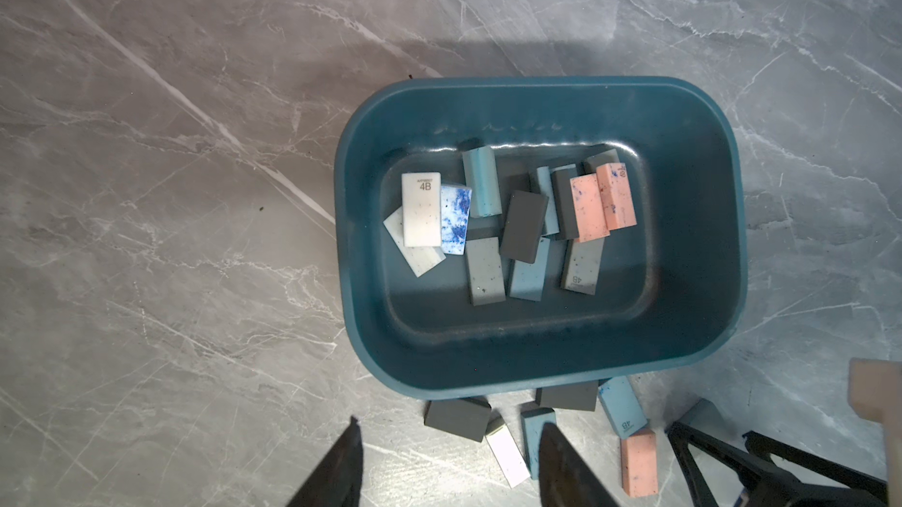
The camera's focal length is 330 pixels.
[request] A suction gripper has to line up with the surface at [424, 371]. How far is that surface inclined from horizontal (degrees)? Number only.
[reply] 83
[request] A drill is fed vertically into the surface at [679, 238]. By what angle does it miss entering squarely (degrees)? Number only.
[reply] 84
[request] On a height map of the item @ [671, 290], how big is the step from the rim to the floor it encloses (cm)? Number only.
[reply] 6.2
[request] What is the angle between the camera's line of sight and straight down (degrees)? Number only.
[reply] 7
